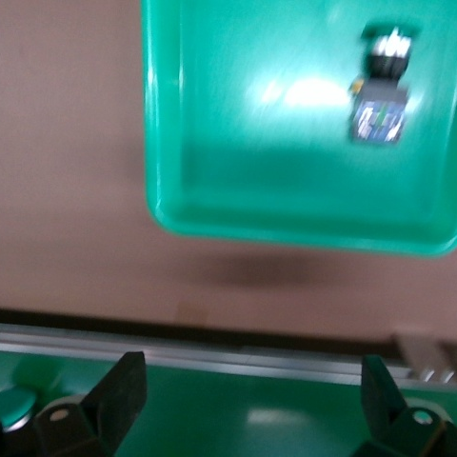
Tell me which way, left or right, the TCP should go for the green button @ (13, 404).
(1) left
(2) right
=> 1
How much should the end effector move right or left, up or down, and forward or back to get to the tray @ (254, 157)?
(1) left: 9 mm, up: 102 mm and forward: 147 mm
(2) left: 9 mm, down: 102 mm and forward: 147 mm
=> 1
Forward distance along the gripper's pointing direction, fingertips to the green button @ (13, 404)?
(1) 114 mm
(2) 68 mm
(3) 192 mm
(4) 41 mm
=> 1
